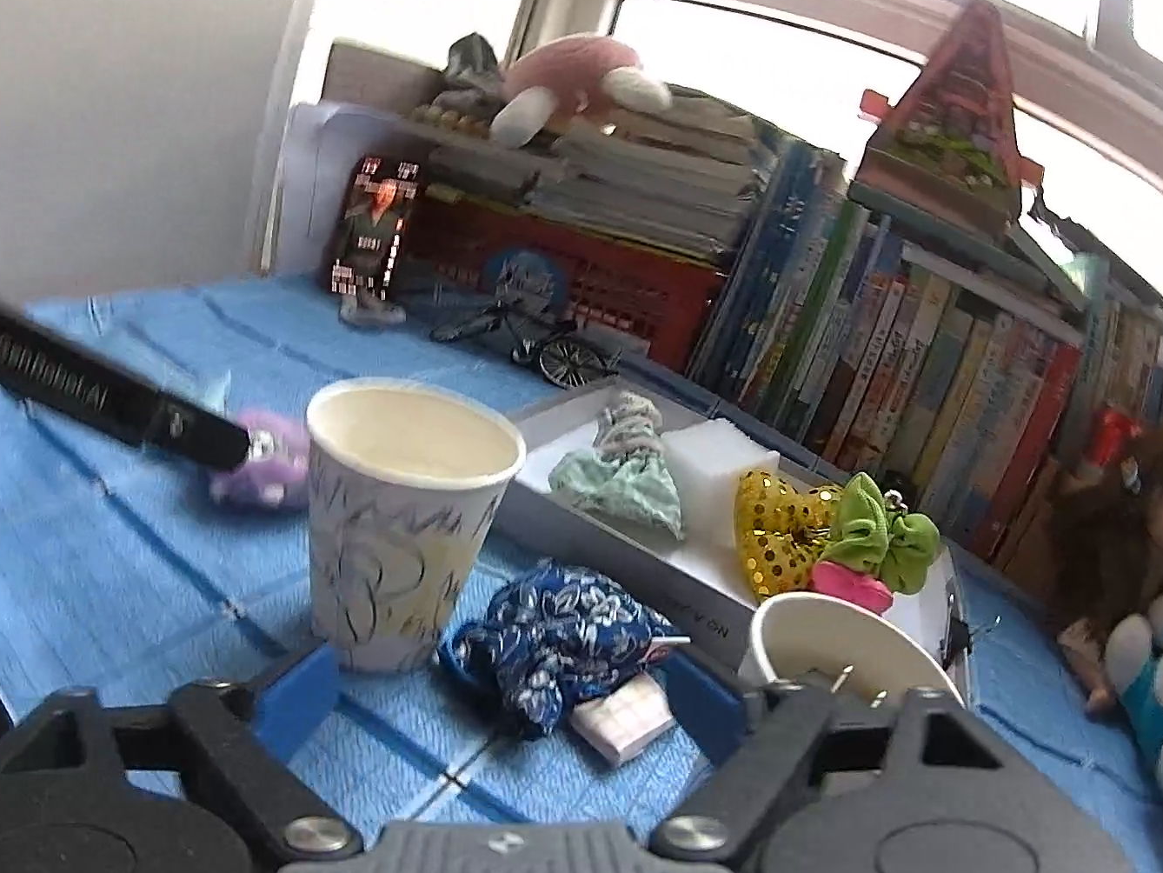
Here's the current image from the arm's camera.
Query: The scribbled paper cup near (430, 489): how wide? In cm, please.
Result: 6.1 cm
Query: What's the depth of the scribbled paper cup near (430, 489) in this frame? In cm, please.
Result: 18.9 cm
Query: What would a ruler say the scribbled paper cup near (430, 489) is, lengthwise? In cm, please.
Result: 10.7 cm
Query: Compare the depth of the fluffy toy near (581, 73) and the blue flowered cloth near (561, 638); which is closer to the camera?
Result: the blue flowered cloth
